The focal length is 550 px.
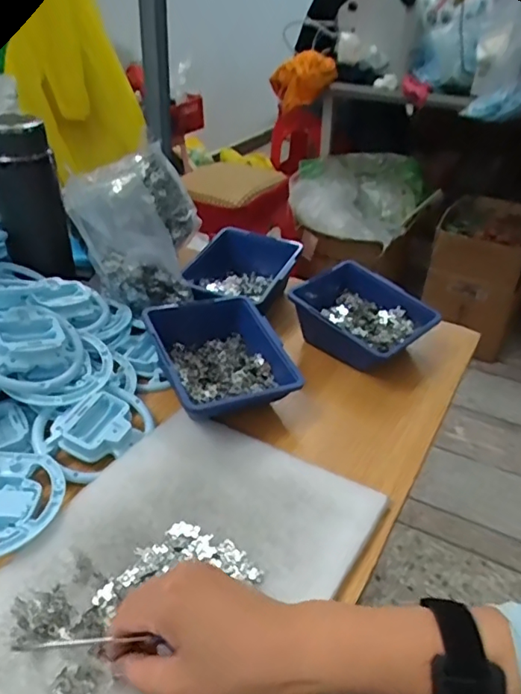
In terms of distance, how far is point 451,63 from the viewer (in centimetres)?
163.1

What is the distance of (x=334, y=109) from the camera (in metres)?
1.907

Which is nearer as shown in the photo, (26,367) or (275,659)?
(275,659)

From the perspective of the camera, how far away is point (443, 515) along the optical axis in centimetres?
128.5

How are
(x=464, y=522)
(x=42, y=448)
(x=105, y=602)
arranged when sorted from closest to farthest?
1. (x=105, y=602)
2. (x=42, y=448)
3. (x=464, y=522)

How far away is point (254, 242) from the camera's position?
0.731m

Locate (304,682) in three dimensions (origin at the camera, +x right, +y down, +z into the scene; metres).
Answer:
(0.023, 0.173, 0.282)

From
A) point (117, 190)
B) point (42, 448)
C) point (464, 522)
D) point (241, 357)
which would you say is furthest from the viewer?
point (464, 522)

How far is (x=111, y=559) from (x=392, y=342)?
0.346m

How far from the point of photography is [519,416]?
4.992 feet

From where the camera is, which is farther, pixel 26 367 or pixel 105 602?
pixel 26 367

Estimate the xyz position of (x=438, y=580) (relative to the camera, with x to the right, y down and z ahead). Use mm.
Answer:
(382, 500, 1176)

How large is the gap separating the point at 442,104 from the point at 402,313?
1283 millimetres

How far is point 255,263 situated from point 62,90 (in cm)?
131.5

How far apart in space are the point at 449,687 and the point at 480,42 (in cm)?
161.5

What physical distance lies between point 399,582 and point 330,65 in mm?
1461

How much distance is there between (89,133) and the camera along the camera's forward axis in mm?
1797

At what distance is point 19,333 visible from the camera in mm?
500

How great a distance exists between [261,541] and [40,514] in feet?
0.560

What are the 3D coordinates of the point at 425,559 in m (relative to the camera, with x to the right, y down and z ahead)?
(0.364, 0.468, 1.208)

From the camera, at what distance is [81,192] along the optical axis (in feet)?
1.842

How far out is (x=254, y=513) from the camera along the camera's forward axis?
43.8 centimetres

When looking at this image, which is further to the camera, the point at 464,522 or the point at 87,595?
the point at 464,522
